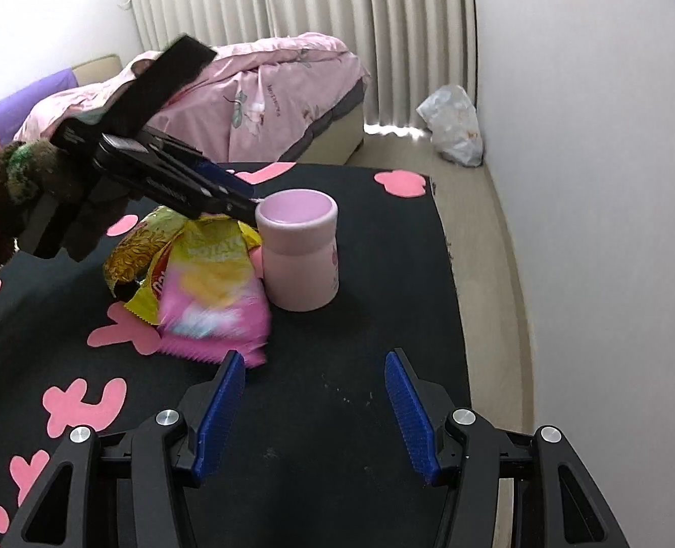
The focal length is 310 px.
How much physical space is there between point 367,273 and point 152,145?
18.6 cm

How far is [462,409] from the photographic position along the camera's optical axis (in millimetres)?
78

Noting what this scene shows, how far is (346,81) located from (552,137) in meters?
0.922

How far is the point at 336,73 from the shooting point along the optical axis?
1.080 meters

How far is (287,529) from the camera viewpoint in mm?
101

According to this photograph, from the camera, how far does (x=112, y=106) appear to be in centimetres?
13.3

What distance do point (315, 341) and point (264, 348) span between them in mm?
30

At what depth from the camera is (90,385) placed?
14.5 centimetres

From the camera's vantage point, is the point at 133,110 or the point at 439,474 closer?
the point at 439,474

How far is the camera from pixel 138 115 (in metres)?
0.146

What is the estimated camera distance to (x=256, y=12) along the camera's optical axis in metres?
1.622

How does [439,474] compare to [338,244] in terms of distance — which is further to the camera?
[338,244]

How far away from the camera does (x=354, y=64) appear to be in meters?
1.292

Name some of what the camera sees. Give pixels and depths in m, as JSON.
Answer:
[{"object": "blurred pink bag", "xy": [213, 324], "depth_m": 0.166}, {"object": "yellow bag", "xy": [213, 263], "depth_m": 0.195}, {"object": "black table", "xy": [364, 324], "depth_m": 0.197}, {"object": "pink quilt", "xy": [274, 86], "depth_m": 0.676}, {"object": "white plastic bag", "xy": [452, 127], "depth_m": 1.434}, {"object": "golden bag", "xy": [137, 253], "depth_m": 0.208}]

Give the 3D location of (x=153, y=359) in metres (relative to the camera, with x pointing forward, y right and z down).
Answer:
(0.167, -0.115, 0.054)

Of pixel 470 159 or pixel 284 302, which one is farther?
pixel 470 159

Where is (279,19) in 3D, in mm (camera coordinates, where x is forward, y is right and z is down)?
(1633, -365, -1801)

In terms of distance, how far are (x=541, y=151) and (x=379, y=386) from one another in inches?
34.53
